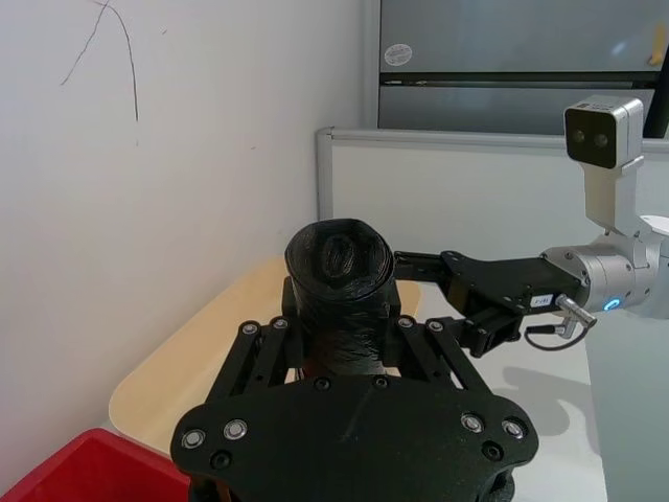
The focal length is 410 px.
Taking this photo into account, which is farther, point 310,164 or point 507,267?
point 310,164

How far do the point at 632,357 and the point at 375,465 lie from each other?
85.1 cm

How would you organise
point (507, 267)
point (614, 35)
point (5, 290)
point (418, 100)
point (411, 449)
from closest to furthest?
point (411, 449) → point (507, 267) → point (5, 290) → point (614, 35) → point (418, 100)

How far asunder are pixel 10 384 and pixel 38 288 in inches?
3.46

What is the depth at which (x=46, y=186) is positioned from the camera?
36.6 centimetres

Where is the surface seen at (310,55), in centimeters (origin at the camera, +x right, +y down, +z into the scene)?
(-4.4, -36.4, 74.7)

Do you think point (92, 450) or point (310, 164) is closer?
point (92, 450)

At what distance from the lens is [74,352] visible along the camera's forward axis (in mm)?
418

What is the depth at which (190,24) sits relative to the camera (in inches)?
19.09

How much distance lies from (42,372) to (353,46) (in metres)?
0.836

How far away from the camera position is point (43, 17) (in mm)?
342

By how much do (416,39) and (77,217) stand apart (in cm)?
79.5

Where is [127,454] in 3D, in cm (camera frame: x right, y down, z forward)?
(-17.2, 16.4, 33.7)

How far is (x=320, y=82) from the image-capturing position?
0.797 metres

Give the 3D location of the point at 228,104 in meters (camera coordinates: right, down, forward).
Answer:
(-0.148, -0.210, 0.570)

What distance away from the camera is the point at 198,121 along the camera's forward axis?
0.523m

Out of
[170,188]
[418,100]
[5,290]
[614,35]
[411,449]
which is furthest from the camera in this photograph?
[418,100]

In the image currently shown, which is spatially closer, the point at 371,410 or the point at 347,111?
the point at 371,410

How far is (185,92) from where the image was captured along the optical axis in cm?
49.6

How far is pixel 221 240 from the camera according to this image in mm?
604

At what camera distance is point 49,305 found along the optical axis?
1.267ft

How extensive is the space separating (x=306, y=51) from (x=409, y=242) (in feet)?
1.327

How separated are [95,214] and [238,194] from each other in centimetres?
23.8
